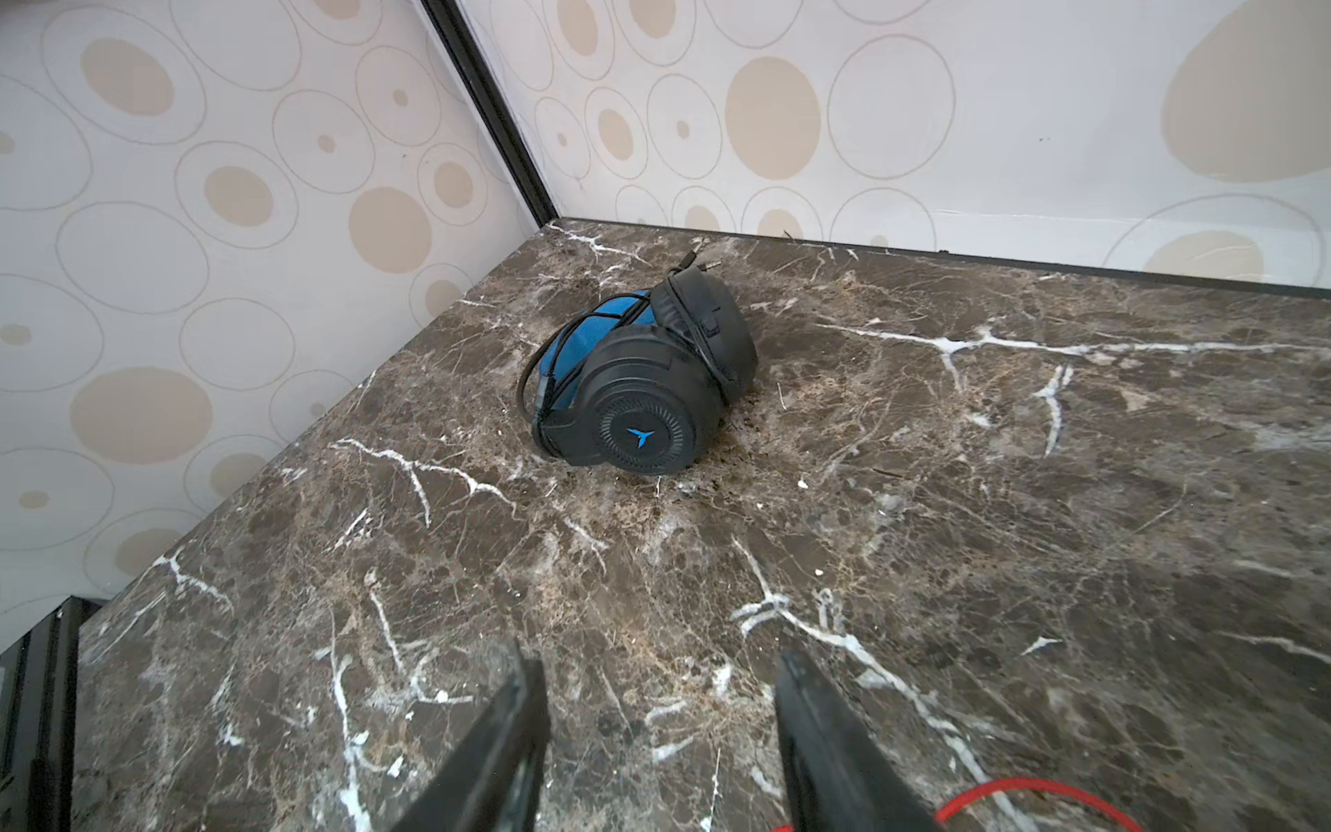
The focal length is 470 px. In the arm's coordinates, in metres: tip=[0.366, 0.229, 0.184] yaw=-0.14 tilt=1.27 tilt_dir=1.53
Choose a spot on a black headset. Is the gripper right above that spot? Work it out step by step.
Black headset: at (642, 382)
Spot straight below the gripper: (781, 803)
Gap right in the picture ≈ -0.038 m
Gap up in the picture ≈ 0.183 m
Picture right, in the arm's axes = (cos(yaw), sin(yaw)) = (cos(-0.14), sin(-0.14)) = (0.990, -0.140)
Picture up, in the arm's axes = (-sin(yaw), cos(yaw)) = (0.140, 0.990)
Move = gap right × picture right + gap up × picture up = -0.038 × (0.990, -0.140) + 0.183 × (0.140, 0.990) = (-0.012, 0.186) m
Target = tip + move = (0.366, 0.229) + (-0.012, 0.186) = (0.354, 0.415) m
Distance to move = √((-0.012)² + 0.186²) = 0.186 m
Lined up (within 0.02 m)? 0.186 ≥ 0.02, so no
